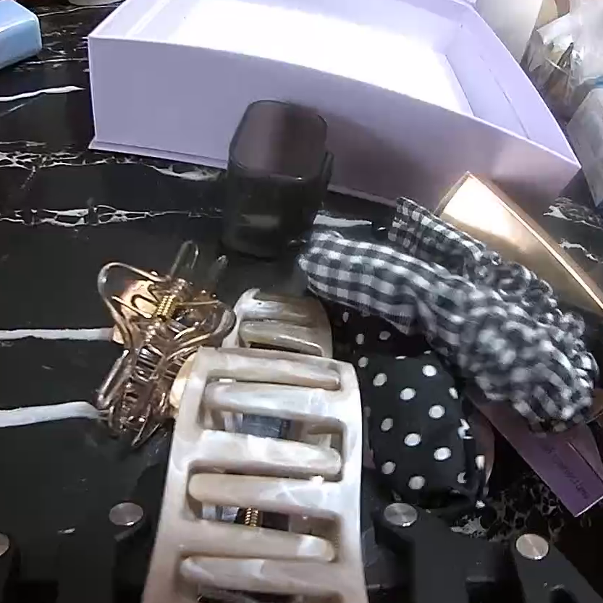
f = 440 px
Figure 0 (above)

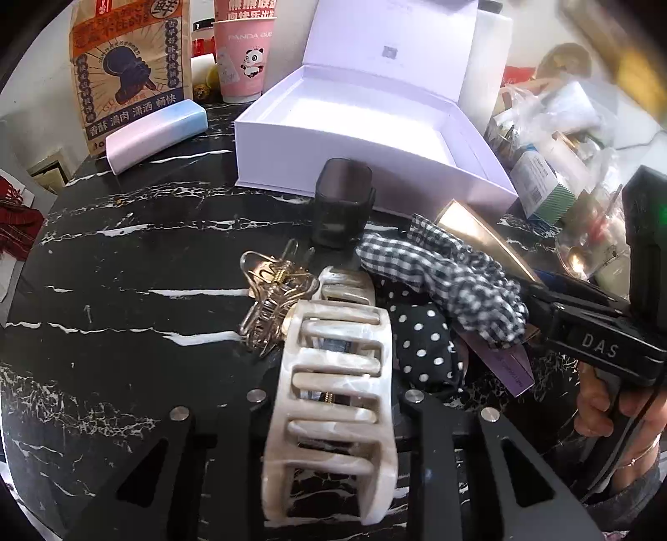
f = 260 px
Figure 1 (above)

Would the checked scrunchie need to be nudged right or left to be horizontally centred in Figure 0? left
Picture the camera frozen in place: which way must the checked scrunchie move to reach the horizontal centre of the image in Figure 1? left
